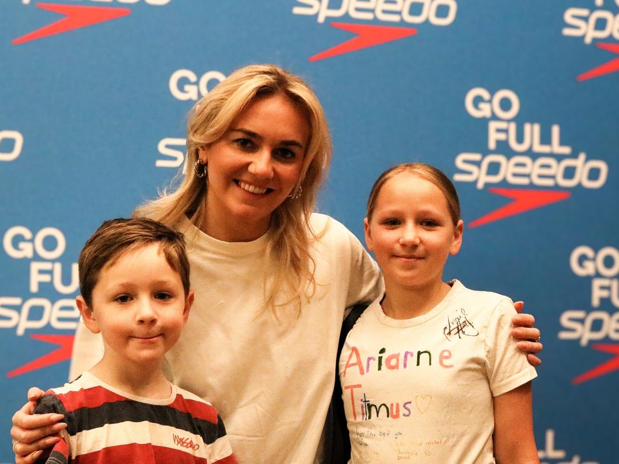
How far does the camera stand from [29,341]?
2.29 meters

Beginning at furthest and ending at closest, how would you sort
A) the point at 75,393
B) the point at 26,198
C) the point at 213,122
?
the point at 26,198, the point at 213,122, the point at 75,393

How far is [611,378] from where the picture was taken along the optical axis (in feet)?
8.50

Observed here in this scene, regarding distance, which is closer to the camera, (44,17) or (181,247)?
(181,247)

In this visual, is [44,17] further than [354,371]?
Yes

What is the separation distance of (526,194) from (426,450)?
3.92ft

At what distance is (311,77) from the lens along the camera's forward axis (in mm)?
2428

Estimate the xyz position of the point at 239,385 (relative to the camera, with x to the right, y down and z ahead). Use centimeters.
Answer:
(-16, 35, 174)

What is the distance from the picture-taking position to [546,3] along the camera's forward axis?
8.46 feet

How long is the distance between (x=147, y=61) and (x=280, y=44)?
16.3 inches

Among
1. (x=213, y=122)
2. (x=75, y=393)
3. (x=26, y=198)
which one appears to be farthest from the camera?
(x=26, y=198)

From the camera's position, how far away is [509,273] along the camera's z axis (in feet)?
8.31

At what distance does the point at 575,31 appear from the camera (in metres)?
2.59

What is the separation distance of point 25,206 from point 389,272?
1.19 meters

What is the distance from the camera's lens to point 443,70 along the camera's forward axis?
98.9 inches

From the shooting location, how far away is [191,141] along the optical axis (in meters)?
1.77

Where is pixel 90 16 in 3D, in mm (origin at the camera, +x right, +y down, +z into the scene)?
(-664, -654, 2317)

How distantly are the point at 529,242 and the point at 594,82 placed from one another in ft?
1.93

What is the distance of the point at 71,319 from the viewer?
2.32m

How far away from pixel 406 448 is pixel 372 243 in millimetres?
456

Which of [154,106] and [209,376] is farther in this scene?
[154,106]

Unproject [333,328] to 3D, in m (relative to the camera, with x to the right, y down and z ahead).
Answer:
(0.06, 0.23, 1.83)

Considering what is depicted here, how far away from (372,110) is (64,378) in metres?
1.27
